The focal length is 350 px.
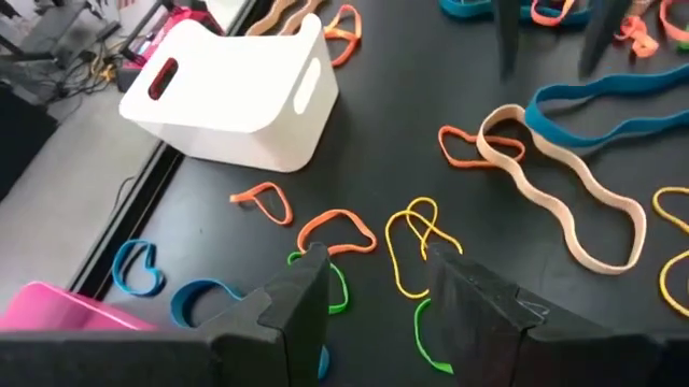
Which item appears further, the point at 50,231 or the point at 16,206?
the point at 16,206

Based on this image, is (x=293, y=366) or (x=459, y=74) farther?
(x=459, y=74)

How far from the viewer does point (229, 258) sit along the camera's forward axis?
33.0cm

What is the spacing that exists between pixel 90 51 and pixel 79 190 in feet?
4.209

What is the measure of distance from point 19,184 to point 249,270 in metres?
2.470

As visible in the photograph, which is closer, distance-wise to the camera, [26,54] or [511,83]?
[511,83]

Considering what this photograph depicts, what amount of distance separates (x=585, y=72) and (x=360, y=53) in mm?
265

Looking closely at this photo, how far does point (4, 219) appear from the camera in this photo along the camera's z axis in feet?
6.190

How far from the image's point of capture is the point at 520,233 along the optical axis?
0.261 meters

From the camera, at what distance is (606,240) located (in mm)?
242

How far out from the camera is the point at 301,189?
341 mm

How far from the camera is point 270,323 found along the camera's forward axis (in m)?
0.061

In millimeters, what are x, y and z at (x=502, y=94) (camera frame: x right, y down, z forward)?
(143, -95, 320)

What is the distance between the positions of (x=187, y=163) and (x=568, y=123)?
0.391m

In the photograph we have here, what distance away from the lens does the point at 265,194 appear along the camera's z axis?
35.1 centimetres

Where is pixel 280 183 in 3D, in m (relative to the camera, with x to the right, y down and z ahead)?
(-0.068, -0.014, 0.352)

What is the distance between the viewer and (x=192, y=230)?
1.178ft
